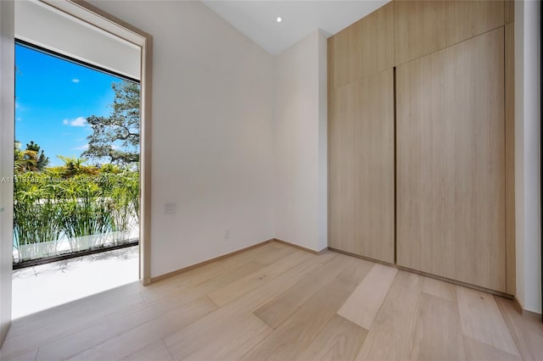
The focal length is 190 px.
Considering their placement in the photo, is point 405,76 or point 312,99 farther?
point 312,99

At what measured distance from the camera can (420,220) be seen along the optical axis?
2.01 meters

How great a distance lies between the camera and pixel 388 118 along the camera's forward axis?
2209 mm

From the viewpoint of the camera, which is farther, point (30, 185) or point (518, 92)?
point (30, 185)

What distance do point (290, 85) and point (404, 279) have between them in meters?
2.87

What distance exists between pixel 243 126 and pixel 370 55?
181 centimetres

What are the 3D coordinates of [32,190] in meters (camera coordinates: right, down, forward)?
(-2.66, 0.11, 2.14)

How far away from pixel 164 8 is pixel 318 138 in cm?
219

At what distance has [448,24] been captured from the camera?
6.04 ft

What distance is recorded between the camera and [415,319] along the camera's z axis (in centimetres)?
140

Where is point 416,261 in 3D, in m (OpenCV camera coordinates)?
(1.53, 0.86, 2.04)

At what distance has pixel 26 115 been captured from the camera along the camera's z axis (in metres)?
2.06

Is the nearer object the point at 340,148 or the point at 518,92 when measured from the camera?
the point at 518,92

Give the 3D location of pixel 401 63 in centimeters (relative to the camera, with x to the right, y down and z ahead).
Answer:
(143, -129, 212)

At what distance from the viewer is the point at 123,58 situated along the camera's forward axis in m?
2.64

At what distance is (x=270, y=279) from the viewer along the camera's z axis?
1.97 m

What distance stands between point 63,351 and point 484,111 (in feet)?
11.6

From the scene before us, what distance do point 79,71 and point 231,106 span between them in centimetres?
193

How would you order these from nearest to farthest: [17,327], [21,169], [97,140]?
[17,327], [21,169], [97,140]

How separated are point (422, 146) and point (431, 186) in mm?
415

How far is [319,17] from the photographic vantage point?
94.7 inches

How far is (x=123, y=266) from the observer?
2299mm

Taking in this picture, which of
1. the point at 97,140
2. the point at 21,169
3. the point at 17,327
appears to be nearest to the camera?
the point at 17,327
